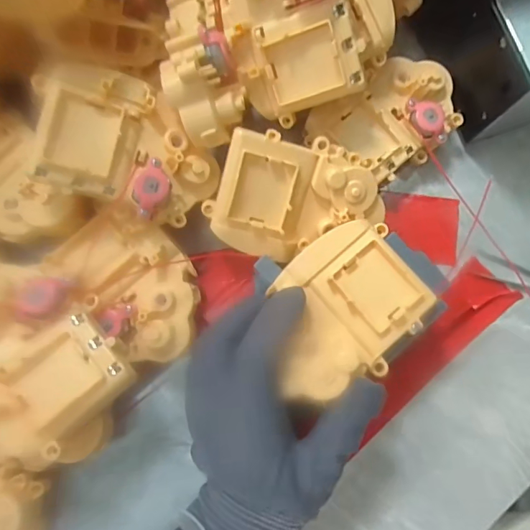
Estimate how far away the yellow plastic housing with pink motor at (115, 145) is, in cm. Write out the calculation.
Opposite edges: (39, 113), (219, 176)
Physical size ~ 10.8 cm
Apparent size = sqrt((219 - 39)**2 + (176 - 113)**2) = 191 px
Focal length ~ 440 px
Distance = focal length * physical size / apparent size = 440 * 10.8 / 191 = 24.9 cm
